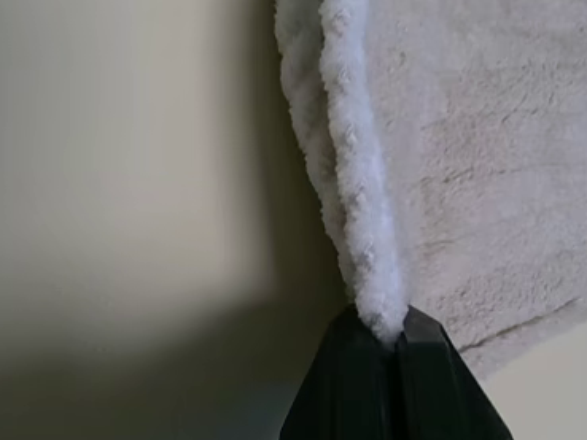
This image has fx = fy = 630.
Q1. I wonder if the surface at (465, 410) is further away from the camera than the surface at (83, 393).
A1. nope

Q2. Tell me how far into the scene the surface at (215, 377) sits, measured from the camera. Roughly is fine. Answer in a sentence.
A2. The surface at (215, 377) is at a depth of 13 centimeters.

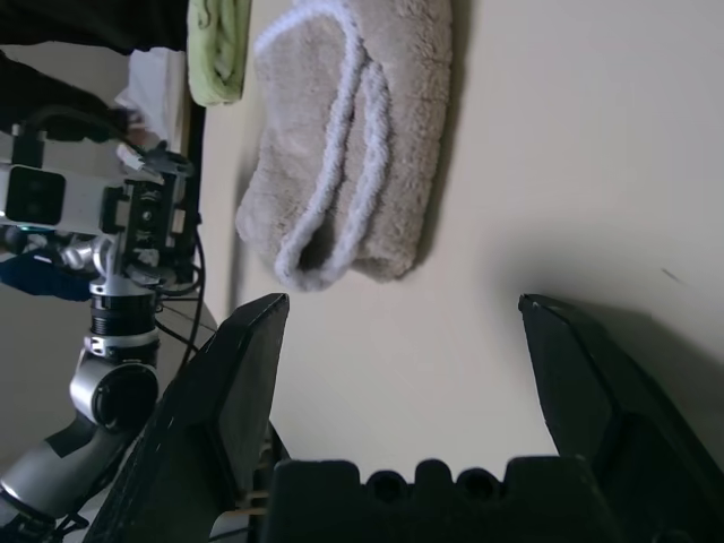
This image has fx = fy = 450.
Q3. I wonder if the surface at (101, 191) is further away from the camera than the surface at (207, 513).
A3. yep

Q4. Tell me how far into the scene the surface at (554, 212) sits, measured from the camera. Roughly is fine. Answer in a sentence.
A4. The surface at (554, 212) is at a depth of 11 centimeters.

